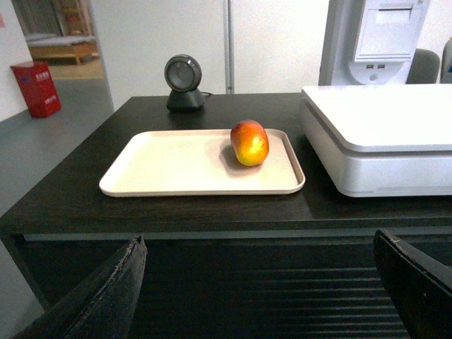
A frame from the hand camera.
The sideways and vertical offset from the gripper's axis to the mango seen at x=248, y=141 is 1.8cm right and 10.9cm down.
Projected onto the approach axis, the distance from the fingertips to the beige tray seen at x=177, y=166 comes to 34.2cm.
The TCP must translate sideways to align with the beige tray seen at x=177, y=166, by 9.9cm left.
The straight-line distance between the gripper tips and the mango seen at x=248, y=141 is 35.1cm.
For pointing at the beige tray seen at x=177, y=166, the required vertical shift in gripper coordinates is down.
